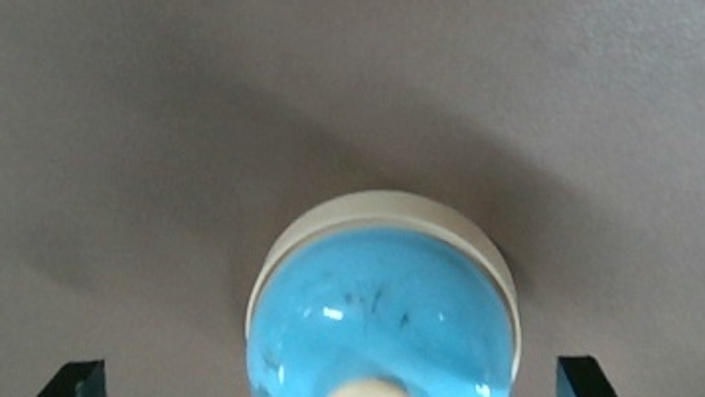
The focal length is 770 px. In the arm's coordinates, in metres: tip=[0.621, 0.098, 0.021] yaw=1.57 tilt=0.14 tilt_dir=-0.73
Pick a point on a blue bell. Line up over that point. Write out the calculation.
Blue bell: at (380, 368)
Going straight down, the gripper lands at: (331, 372)
Error right in the picture: about 0.011 m
Error up in the picture: about 0.011 m
Picture right, in the arm's axes = (cos(yaw), sin(yaw)) = (cos(1.57), sin(1.57)) = (0.001, 1.000)
Picture up, in the arm's axes = (-sin(yaw), cos(yaw)) = (-1.000, 0.001)
Move = error right * picture right + error up * picture up = 0.011 * (0.001, 1.000) + 0.011 * (-1.000, 0.001) = (-0.011, 0.011) m
Target = tip + move = (0.621, 0.098) + (-0.011, 0.011) = (0.610, 0.109) m
Distance to move = sqrt((-0.011)^2 + 0.011^2) = 0.016 m
Lined up before the move (within 0.02 m)? 0.016 < 0.02, so yes
